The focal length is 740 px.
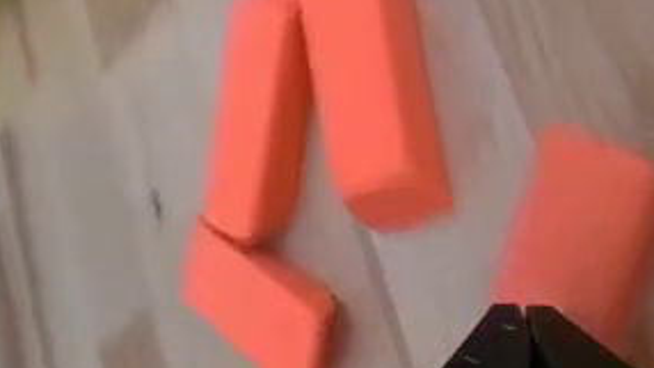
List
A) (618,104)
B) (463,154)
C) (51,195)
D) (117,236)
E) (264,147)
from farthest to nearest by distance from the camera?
(51,195) > (117,236) > (264,147) > (463,154) > (618,104)

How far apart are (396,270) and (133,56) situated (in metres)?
0.12

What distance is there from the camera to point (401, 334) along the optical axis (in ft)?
0.48

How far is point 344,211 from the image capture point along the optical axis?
0.16 metres

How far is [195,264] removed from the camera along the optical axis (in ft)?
0.61

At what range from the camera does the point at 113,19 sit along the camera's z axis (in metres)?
0.24

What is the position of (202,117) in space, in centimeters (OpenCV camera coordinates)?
(-3.2, -1.7, 20.5)

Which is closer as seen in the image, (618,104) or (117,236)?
(618,104)

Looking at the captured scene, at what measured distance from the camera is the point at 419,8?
0.475ft

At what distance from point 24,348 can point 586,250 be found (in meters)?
0.25

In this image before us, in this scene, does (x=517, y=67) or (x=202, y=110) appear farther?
(x=202, y=110)

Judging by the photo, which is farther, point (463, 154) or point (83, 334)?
point (83, 334)

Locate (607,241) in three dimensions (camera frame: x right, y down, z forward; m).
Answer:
(0.041, 0.008, 0.103)

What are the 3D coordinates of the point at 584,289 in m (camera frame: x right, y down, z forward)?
(0.038, 0.016, 0.105)

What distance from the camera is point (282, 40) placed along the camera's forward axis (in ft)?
0.53

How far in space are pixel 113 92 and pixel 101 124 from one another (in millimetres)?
12

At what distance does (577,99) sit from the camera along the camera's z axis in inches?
4.61

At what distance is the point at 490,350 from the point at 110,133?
0.18 meters

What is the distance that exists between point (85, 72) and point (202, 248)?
0.10m

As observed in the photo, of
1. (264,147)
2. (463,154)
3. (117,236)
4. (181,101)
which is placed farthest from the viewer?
(117,236)

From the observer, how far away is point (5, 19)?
1.020 feet

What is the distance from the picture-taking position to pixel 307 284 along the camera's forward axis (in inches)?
6.45
